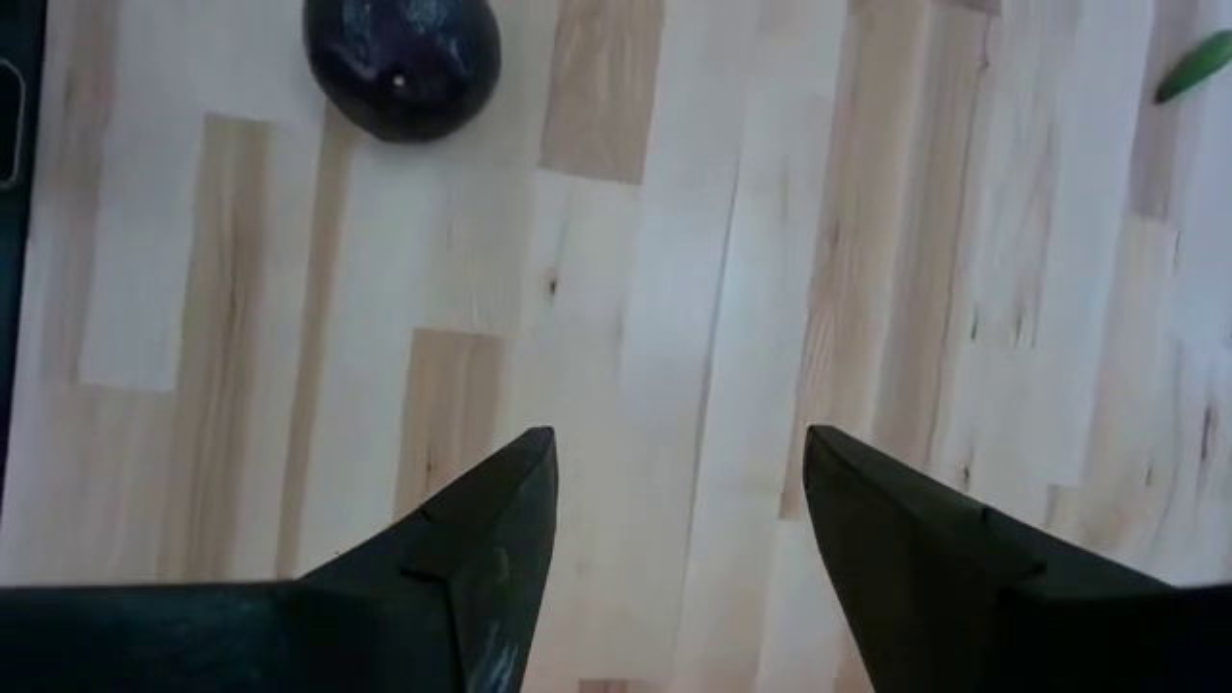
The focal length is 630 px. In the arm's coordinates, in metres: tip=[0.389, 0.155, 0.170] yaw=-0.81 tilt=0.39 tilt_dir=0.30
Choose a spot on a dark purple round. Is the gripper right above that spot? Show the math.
Dark purple round: pixel (405, 54)
Spot straight below the gripper: (576, 388)
Error right in the image ≈ -0.065 m
Error up in the image ≈ 0.114 m
Image right, in the arm's axes = (cos(yaw), sin(yaw)) = (cos(-0.81), sin(-0.81)) = (0.689, -0.724)
Image up, in the arm's axes = (-sin(yaw), cos(yaw)) = (0.724, 0.689)
Move = error right * image right + error up * image up = -0.065 * (0.689, -0.724) + 0.114 * (0.724, 0.689) = (0.038, 0.126) m
Target = tip + move = (0.389, 0.155) + (0.038, 0.126) = (0.427, 0.281) m
Distance to move = sqrt(0.038^2 + 0.126^2) = 0.132 m
Lined up (within 0.02 m)? 0.132 >= 0.02, so no
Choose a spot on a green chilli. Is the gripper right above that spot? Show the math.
Green chilli: pixel (1179, 85)
Spot straight below the gripper: (576, 388)
Error right in the image ≈ 0.322 m
Error up in the image ≈ 0.160 m
Image right, in the arm's axes = (cos(yaw), sin(yaw)) = (cos(-0.81), sin(-0.81)) = (0.689, -0.724)
Image up, in the arm's axes = (-sin(yaw), cos(yaw)) = (0.724, 0.689)
Move = error right * image right + error up * image up = 0.322 * (0.689, -0.724) + 0.160 * (0.724, 0.689) = (0.338, -0.123) m
Target = tip + move = (0.389, 0.155) + (0.338, -0.123) = (0.727, 0.032) m
Distance to move = sqrt(0.338^2 + (-0.123)^2) = 0.360 m
Lined up (within 0.02 m)? 0.360 >= 0.02, so no
